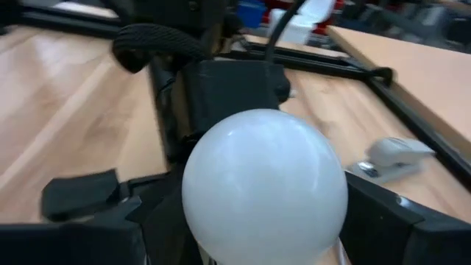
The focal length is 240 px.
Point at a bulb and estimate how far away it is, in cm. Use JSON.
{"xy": [263, 188], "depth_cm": 7.0}
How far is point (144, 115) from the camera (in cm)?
28.0
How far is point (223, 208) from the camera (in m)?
0.071
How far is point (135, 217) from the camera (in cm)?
5.9
